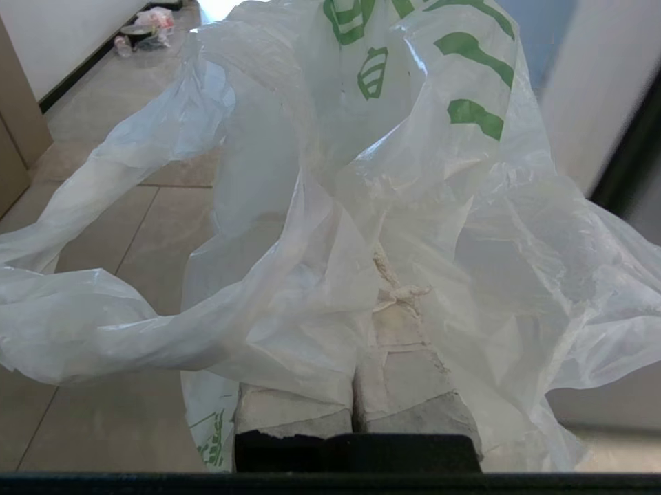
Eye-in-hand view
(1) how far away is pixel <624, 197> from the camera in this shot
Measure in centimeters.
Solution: Approximately 49 centimeters
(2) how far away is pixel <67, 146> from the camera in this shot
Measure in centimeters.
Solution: Approximately 146 centimeters
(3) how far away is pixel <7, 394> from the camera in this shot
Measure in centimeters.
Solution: Approximately 79 centimeters
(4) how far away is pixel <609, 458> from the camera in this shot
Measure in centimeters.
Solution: Approximately 78 centimeters
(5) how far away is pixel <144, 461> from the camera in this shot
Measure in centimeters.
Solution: Approximately 72 centimeters
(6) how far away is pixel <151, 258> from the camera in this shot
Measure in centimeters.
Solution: Approximately 108 centimeters
